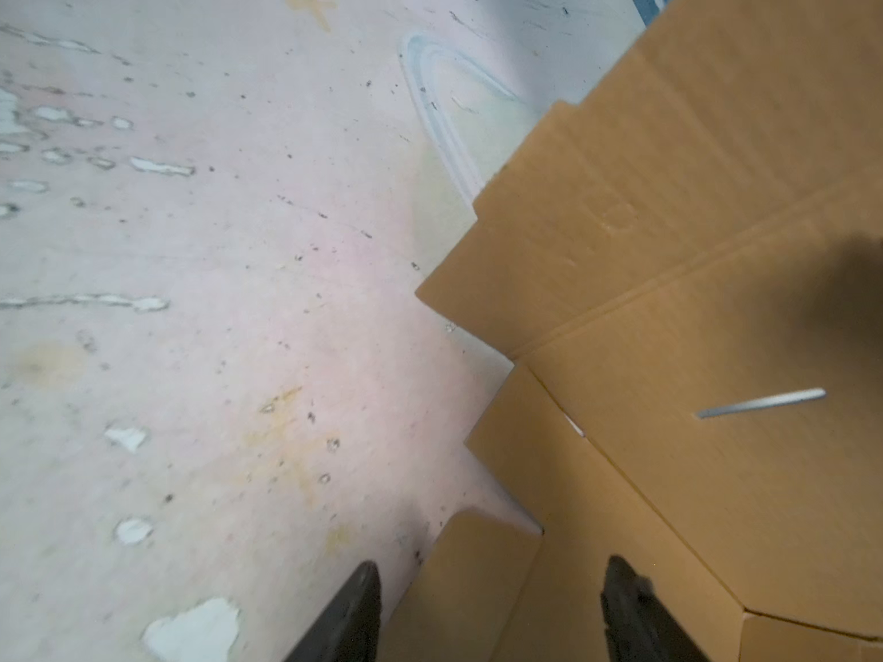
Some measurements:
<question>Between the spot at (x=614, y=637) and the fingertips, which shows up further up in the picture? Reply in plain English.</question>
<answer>The fingertips are further up in the picture.</answer>
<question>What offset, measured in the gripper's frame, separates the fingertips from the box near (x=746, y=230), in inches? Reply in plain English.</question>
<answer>It needs 2.3 inches right, 2.9 inches up and 1.1 inches forward.</answer>
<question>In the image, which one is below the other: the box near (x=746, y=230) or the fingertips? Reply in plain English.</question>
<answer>The fingertips appear below the box near (x=746, y=230) in the image.</answer>
